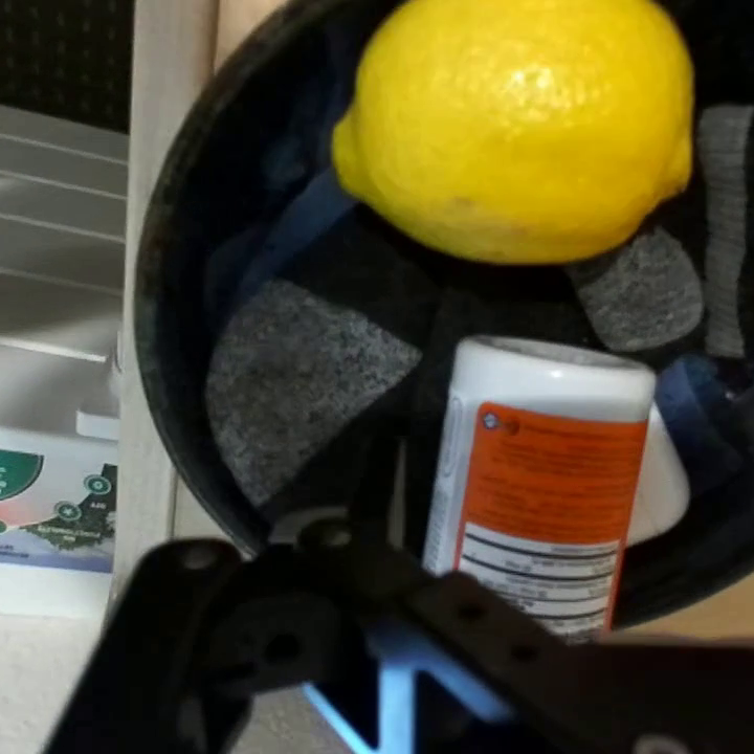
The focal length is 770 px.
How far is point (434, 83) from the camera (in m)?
0.142
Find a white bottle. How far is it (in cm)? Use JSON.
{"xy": [555, 472], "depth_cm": 18.9}
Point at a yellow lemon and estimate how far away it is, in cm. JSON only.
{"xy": [526, 137], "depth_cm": 14.2}
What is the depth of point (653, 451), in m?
0.227
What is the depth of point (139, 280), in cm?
16.7
